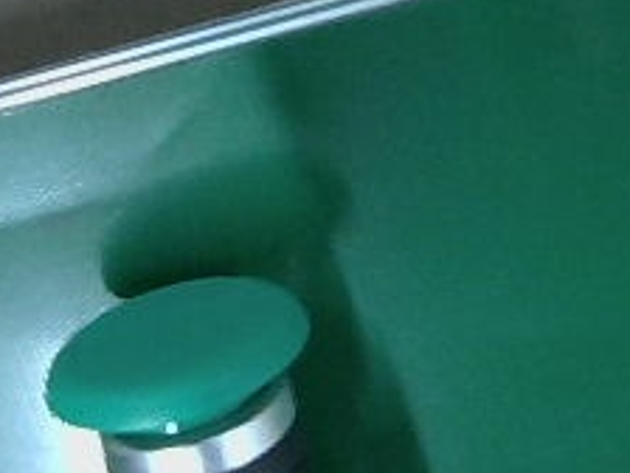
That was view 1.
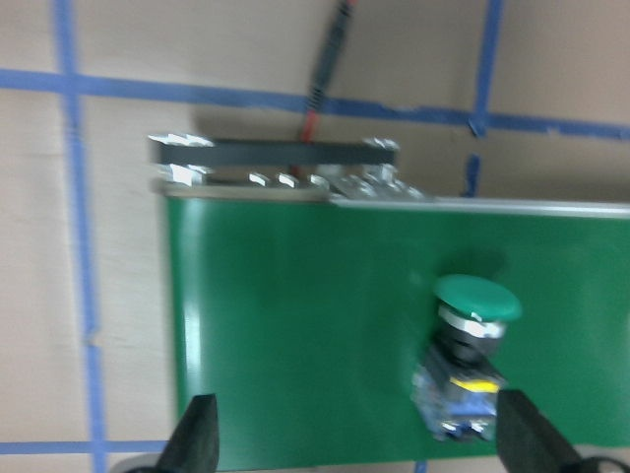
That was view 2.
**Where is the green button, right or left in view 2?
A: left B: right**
B

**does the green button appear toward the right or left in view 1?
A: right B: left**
B

